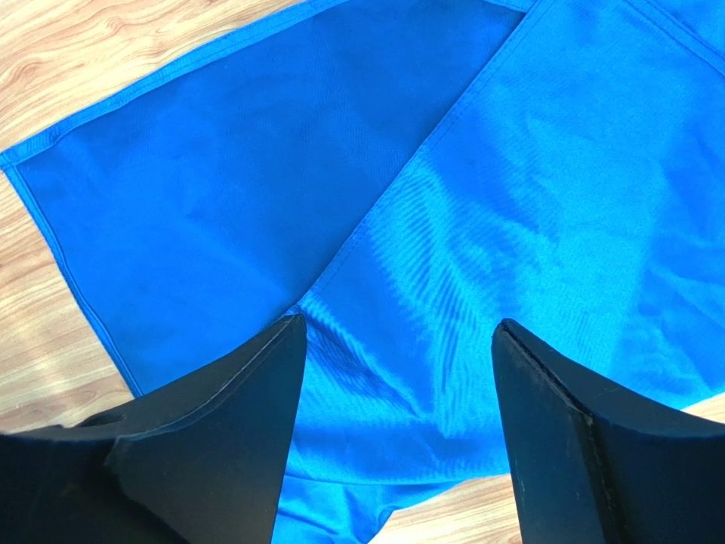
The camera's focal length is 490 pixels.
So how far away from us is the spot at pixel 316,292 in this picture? 286 mm
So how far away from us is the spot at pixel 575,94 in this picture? 228 mm
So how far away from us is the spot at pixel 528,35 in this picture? 224 mm
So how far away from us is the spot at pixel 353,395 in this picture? 304 mm
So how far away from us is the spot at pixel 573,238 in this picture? 248 mm
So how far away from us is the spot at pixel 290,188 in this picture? 271 mm
